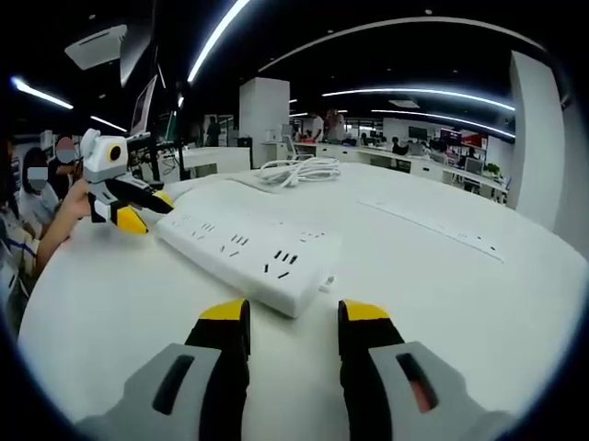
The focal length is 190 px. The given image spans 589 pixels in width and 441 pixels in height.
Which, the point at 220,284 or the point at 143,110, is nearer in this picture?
the point at 220,284

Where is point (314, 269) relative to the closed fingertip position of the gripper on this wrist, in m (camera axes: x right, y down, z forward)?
(0.003, -0.021, -0.001)

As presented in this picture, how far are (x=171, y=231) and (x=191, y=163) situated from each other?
1859 mm

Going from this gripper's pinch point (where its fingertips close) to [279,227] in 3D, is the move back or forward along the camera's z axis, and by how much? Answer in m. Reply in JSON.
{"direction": "forward", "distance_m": 0.043}

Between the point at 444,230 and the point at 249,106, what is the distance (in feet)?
16.118

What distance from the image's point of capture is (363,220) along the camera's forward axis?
266mm

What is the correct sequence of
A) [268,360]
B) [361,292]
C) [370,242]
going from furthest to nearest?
1. [370,242]
2. [361,292]
3. [268,360]

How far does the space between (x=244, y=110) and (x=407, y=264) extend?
16.901 ft

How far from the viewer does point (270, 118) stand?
4.220 m

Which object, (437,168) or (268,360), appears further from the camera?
(437,168)

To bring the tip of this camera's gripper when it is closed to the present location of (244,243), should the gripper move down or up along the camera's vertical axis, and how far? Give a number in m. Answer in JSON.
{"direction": "up", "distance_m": 0.036}

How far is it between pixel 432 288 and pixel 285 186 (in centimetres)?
35.4

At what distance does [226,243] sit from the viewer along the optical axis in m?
0.152

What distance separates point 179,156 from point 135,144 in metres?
0.966

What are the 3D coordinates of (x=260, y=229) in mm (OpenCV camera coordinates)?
(-28, 9, 165)

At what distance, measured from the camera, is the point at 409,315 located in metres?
0.108

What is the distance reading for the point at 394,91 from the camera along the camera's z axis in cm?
351.6

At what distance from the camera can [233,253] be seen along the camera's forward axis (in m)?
0.142

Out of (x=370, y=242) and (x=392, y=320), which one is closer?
(x=392, y=320)

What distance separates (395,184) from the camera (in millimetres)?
508

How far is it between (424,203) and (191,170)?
2.067 meters

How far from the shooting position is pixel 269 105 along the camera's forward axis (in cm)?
411.1

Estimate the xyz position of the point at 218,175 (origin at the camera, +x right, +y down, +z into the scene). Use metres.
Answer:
(-0.240, -0.141, 0.580)

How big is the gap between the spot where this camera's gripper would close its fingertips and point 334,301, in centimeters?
1.9

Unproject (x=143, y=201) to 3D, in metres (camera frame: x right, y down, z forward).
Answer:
(-0.229, -0.026, 0.230)

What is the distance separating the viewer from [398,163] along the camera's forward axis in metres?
2.631

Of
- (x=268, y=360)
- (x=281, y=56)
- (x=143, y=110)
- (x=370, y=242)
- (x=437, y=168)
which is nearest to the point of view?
(x=268, y=360)
